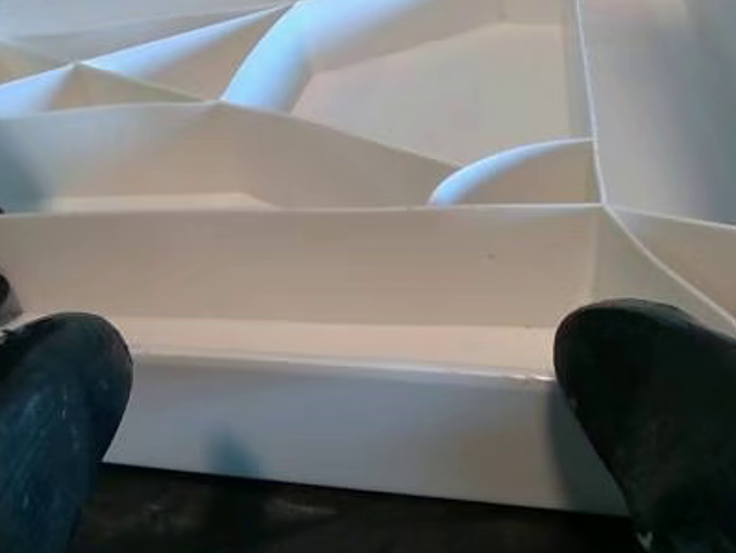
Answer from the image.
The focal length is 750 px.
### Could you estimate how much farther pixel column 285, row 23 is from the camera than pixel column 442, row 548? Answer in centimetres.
12.0

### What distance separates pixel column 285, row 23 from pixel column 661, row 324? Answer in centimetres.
21.1

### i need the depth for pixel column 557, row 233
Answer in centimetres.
14.4

